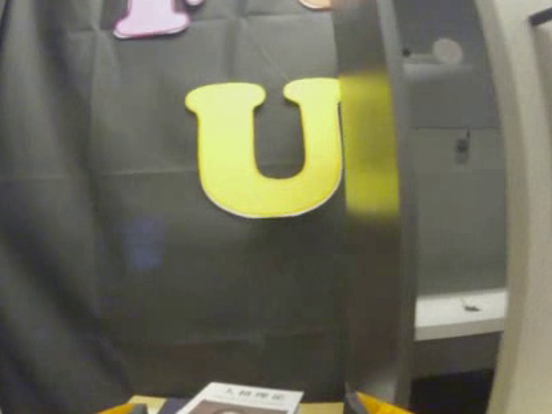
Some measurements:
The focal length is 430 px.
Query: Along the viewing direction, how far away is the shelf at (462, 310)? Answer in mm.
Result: 396 mm
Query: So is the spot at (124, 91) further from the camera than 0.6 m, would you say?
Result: yes
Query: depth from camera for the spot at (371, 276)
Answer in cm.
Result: 47.8 cm
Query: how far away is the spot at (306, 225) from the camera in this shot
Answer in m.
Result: 0.867 m
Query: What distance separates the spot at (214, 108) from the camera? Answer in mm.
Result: 890 mm
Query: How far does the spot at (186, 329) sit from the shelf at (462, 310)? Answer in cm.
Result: 62.7 cm
